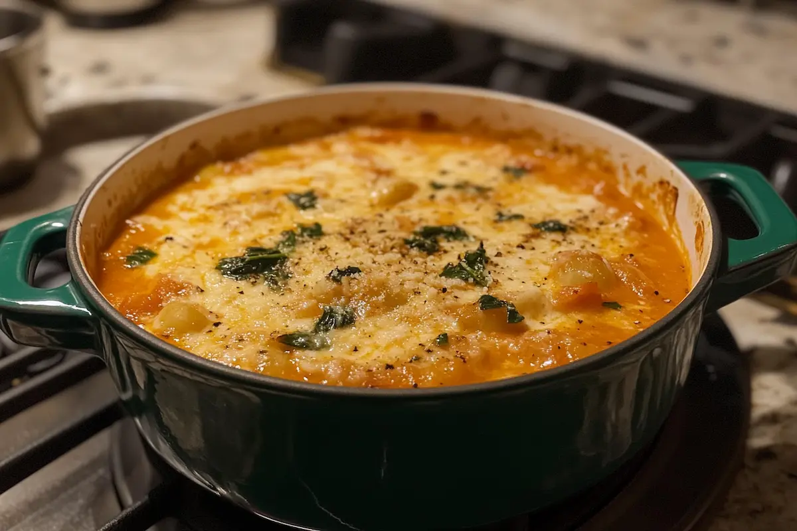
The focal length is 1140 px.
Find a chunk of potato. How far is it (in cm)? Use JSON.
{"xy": [582, 270], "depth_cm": 51.7}
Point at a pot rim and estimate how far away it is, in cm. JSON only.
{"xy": [382, 392], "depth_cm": 38.5}
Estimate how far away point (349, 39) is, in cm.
76.7
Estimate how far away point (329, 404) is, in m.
0.389
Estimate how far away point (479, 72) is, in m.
0.774
